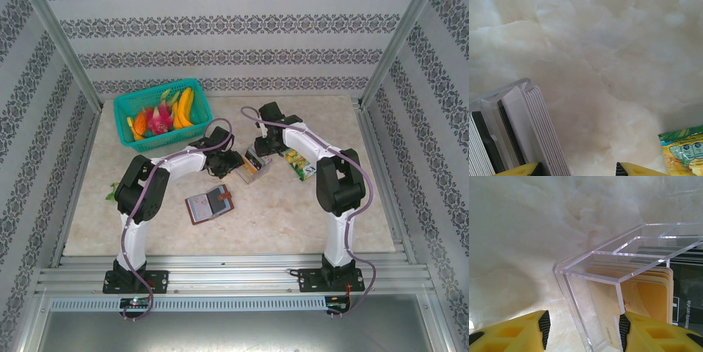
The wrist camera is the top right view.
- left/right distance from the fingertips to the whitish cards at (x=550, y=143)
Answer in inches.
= 0.6 left
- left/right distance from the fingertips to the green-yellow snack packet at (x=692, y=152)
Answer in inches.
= 3.5 right
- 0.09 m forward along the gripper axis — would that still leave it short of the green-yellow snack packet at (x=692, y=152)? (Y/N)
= N
